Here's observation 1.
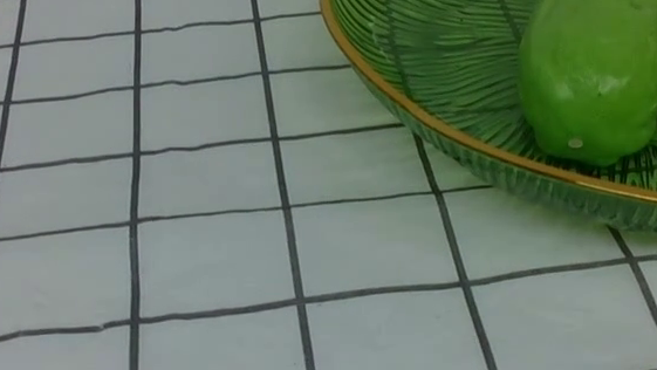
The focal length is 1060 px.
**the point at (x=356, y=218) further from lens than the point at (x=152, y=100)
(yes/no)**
No

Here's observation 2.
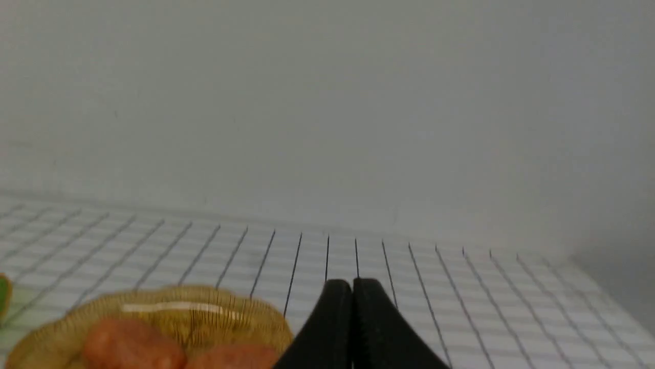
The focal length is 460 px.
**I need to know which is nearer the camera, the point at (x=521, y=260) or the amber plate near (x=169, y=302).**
amber plate near (x=169, y=302)

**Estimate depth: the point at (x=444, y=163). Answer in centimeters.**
71.1

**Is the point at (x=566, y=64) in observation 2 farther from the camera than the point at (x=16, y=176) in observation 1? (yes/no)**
Yes

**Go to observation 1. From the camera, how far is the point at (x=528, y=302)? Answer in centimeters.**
29.8

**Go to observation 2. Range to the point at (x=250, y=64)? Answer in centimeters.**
69.1

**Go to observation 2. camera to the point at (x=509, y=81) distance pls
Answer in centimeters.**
66.3

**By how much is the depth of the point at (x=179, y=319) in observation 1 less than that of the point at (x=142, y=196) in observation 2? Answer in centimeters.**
48.2

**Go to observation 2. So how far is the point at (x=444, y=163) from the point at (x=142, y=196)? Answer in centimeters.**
49.9

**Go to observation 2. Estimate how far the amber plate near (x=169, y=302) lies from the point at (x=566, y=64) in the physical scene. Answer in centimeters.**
59.9

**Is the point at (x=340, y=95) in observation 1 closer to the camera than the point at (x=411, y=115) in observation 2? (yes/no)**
Yes

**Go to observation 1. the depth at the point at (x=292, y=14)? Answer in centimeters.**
42.1

